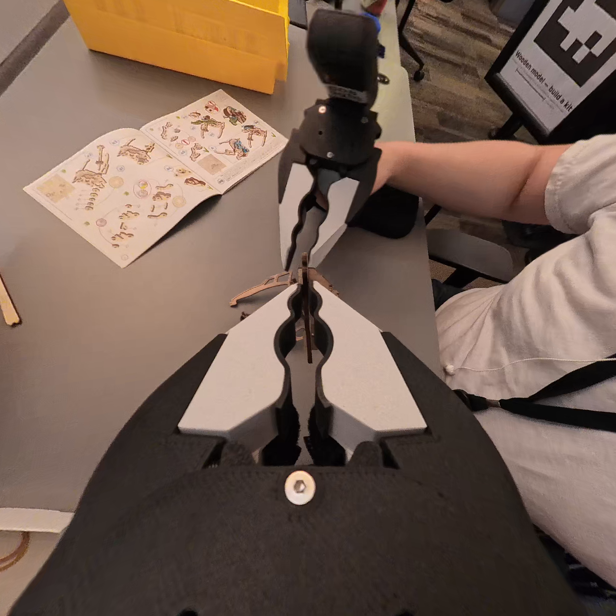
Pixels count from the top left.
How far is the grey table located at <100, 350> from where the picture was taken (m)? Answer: 0.243 metres.
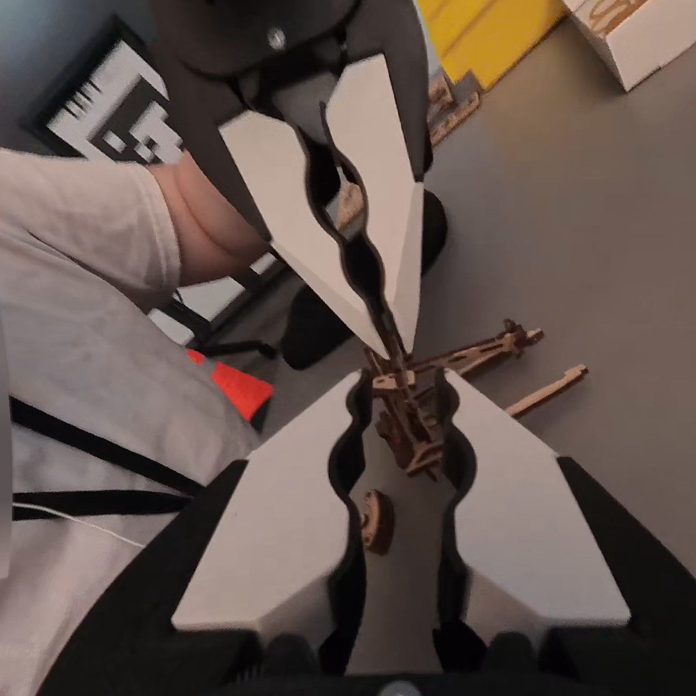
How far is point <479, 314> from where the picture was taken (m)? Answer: 0.246 metres.
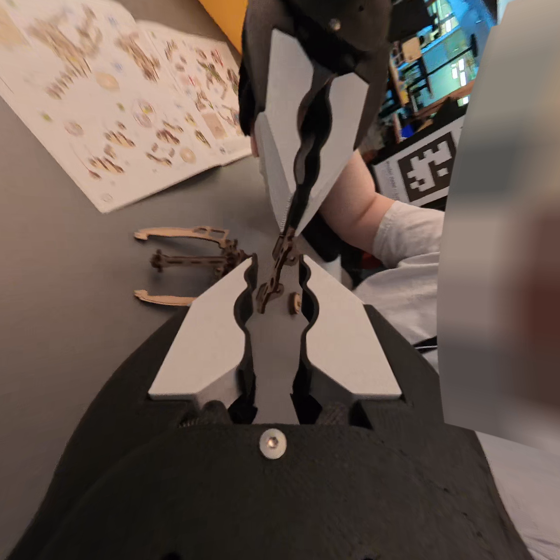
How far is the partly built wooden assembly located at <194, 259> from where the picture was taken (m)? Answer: 0.187 metres.
